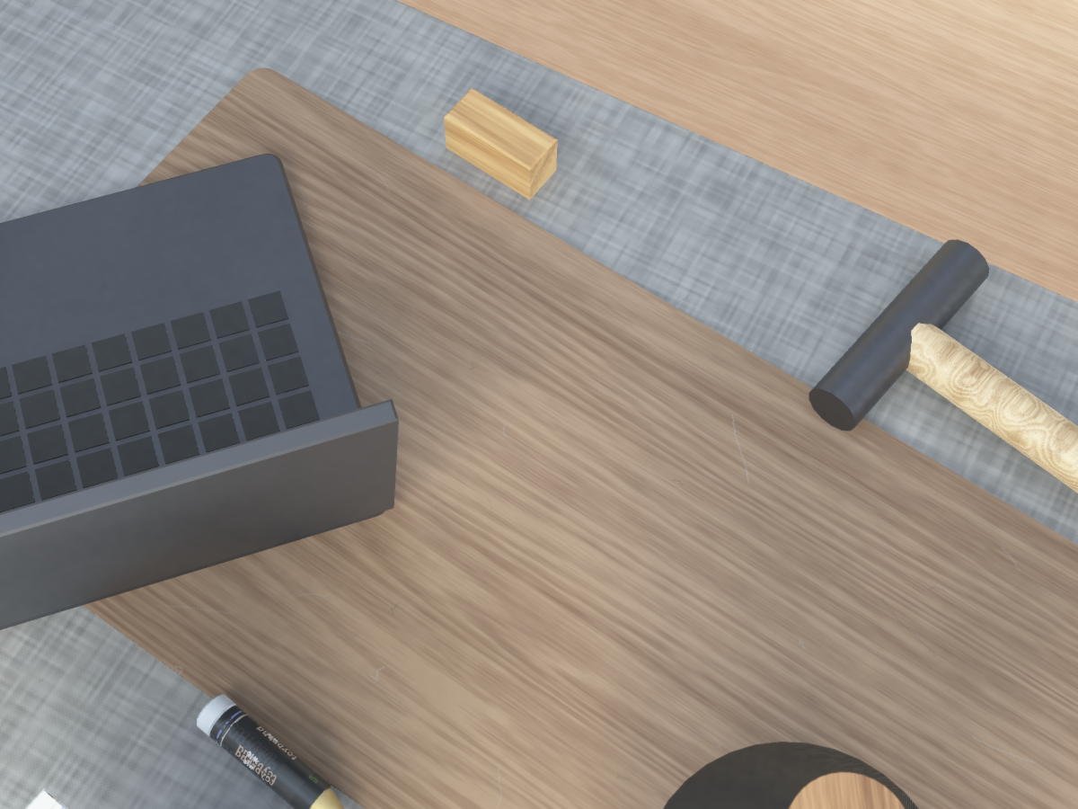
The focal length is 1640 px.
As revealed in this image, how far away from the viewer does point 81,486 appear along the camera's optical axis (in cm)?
74.6

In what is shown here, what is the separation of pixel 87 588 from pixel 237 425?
0.354 ft

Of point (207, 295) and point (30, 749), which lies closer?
point (30, 749)

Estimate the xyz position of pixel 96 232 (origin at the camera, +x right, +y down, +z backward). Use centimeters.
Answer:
(-21.8, -8.5, -80.8)

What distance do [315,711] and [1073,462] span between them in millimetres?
358

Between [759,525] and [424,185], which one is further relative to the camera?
[424,185]

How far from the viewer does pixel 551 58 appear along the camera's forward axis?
1.414 meters

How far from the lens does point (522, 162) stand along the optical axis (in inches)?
32.03

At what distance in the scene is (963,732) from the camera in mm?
712

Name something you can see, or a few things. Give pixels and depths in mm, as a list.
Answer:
- block (500,143): 818 mm

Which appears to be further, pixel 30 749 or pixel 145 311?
pixel 145 311

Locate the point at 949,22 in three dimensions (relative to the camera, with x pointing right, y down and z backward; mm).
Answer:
(287, -267, -1146)

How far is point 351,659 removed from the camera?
2.373ft

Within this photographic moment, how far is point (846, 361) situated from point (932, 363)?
41mm

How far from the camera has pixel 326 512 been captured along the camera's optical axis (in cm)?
70.2

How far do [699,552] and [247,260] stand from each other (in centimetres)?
26.1

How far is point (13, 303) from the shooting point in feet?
2.588

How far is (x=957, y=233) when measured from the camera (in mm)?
1332
